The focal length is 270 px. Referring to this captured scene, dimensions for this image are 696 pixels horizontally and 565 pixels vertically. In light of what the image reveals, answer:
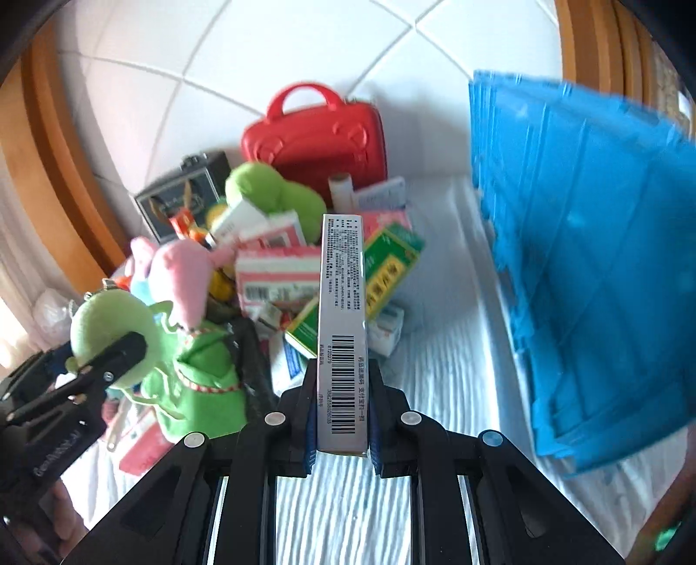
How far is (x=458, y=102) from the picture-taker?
50.6cm

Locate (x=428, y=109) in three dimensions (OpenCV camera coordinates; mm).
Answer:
(215, -475, 529)

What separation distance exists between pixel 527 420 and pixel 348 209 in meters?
0.458

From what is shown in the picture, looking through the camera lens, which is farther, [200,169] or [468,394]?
[200,169]

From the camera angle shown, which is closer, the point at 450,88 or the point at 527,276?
the point at 527,276

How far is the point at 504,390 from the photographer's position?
25.7cm

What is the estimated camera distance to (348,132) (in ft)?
1.445

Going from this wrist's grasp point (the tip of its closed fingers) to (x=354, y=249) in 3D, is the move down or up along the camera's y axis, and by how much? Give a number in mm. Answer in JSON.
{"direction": "up", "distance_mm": 58}

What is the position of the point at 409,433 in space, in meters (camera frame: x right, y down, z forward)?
(0.019, 0.039, 0.069)

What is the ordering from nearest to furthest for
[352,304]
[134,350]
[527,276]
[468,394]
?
1. [352,304]
2. [134,350]
3. [527,276]
4. [468,394]

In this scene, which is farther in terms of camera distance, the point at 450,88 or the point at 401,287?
the point at 450,88

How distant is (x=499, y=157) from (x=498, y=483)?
0.328m

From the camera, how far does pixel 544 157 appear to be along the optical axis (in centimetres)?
13.3

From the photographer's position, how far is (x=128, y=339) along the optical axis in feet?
0.399

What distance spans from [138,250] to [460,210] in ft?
1.917

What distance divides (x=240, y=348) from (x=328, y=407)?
0.224m

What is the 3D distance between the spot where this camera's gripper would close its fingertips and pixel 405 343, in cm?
21.8

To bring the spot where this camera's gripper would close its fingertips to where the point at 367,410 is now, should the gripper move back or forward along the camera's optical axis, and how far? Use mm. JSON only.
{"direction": "back", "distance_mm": 44}

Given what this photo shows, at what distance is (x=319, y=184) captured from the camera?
1.680 ft

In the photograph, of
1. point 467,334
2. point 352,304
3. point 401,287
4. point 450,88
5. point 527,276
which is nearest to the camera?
point 352,304

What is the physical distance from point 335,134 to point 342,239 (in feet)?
1.413

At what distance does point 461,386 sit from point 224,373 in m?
0.270

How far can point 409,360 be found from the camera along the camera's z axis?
1.029 feet

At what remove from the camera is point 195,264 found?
0.275 m

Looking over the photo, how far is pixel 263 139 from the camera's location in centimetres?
44.1

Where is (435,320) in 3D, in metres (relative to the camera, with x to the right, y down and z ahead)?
(0.124, 0.031, 0.346)

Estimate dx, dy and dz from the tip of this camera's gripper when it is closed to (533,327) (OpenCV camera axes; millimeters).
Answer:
(164, -10, 59)
